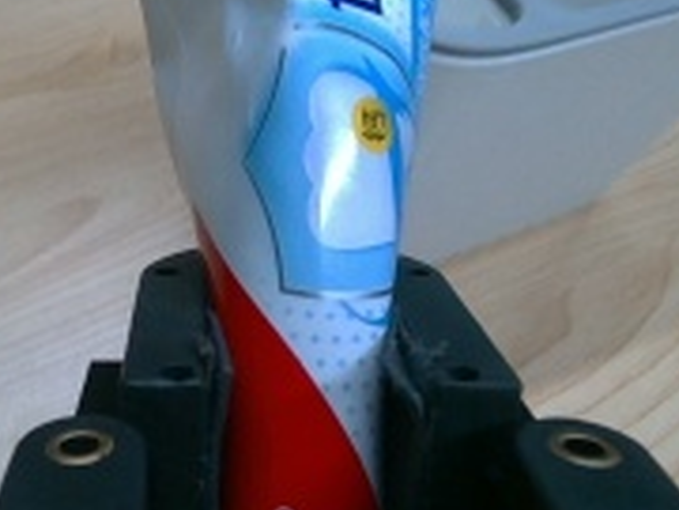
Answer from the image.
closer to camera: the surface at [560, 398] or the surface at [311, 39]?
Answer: the surface at [311, 39]
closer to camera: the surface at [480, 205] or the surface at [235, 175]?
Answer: the surface at [235, 175]
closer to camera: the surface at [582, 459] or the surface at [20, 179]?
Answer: the surface at [582, 459]
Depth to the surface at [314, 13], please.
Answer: roughly 0.084 m
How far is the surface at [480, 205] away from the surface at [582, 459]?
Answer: roughly 0.183 m
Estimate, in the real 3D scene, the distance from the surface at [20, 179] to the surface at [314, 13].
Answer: roughly 0.198 m
